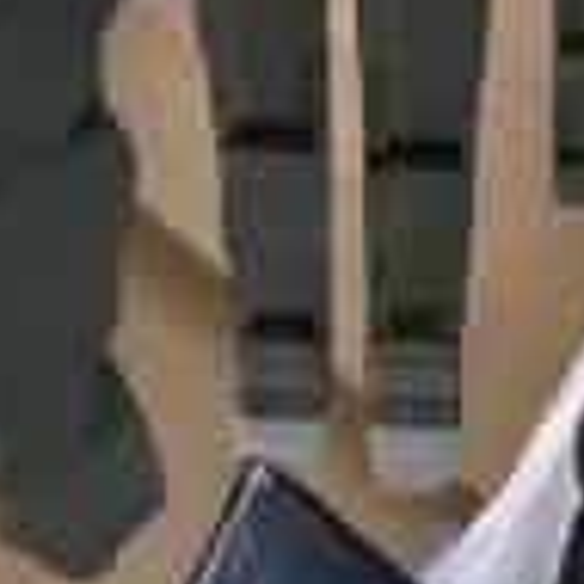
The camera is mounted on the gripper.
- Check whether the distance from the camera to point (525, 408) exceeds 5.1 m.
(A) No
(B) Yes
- A
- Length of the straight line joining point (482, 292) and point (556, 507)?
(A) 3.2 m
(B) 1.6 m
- B
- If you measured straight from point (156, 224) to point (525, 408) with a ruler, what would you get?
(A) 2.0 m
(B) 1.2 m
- B
